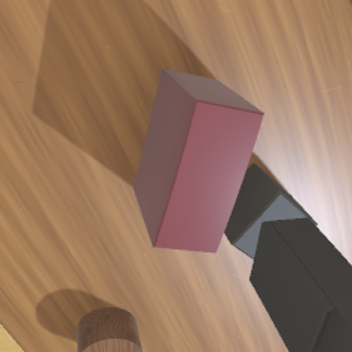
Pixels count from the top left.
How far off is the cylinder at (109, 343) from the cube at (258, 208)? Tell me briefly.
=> Around 134 mm.
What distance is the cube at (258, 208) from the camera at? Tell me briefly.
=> About 257 mm from the camera.
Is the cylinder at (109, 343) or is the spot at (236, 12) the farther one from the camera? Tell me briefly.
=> The cylinder at (109, 343) is further.
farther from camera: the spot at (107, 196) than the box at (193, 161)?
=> Yes
